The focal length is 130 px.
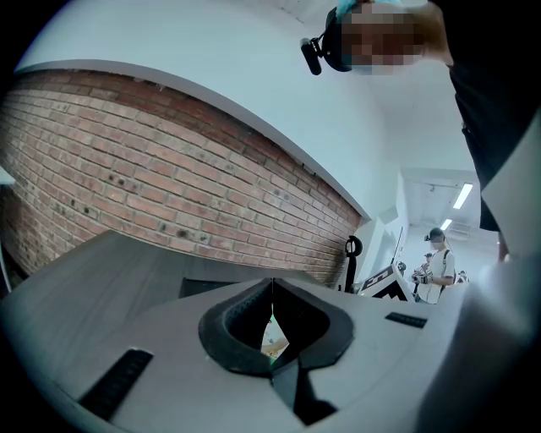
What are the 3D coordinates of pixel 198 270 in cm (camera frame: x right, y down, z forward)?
(-29.3, 21.8, 44.6)

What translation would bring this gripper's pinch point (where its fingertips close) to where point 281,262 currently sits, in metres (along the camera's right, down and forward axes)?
(0.060, 0.256, 0.699)

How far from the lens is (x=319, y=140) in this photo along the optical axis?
0.64m

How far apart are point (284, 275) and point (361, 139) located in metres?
1.26

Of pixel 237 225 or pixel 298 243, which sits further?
pixel 298 243

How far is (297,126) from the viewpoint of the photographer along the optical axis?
21.75 inches

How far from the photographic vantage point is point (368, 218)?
119.6cm

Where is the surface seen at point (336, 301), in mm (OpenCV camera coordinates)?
(40, 54, 66)

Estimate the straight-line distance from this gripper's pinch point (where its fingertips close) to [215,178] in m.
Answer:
0.56

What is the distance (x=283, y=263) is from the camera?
81.6 cm

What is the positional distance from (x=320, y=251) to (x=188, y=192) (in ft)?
3.30

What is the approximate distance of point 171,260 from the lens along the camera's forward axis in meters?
0.41

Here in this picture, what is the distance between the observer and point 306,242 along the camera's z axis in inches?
35.28

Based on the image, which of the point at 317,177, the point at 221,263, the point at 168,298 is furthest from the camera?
the point at 317,177

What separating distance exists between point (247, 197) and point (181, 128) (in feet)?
1.47

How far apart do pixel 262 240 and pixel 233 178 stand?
367 mm

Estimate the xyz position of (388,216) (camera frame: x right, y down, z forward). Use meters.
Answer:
(1.360, 0.015, 1.182)

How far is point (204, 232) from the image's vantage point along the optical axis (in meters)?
0.55

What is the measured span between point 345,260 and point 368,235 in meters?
0.37

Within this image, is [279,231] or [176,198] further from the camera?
[279,231]

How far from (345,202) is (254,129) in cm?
96.9

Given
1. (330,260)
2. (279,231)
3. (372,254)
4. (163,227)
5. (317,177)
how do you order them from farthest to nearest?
(372,254)
(330,260)
(317,177)
(279,231)
(163,227)

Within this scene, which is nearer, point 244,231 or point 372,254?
point 244,231

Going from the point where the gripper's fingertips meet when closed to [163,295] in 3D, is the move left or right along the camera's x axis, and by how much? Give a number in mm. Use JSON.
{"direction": "left", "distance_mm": 295}

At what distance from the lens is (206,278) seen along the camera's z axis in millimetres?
420

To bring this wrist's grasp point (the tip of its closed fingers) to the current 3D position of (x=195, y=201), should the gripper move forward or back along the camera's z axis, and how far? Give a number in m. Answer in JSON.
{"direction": "forward", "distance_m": 0.406}

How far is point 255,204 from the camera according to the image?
0.66m
